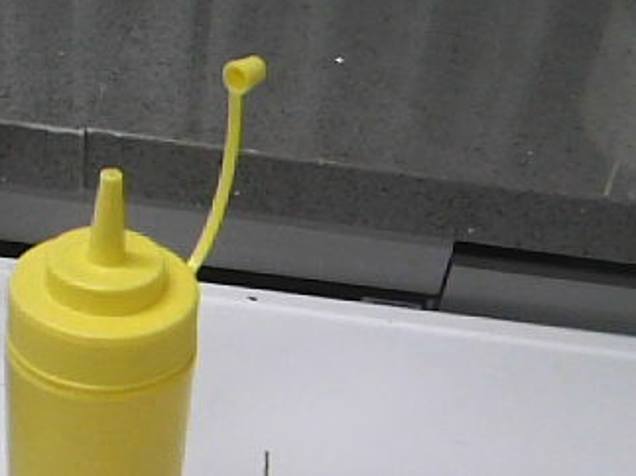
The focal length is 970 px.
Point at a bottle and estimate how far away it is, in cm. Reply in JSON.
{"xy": [103, 299], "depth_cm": 28.8}
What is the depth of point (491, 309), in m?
0.61
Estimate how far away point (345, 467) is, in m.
0.49
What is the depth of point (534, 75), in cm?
69.3
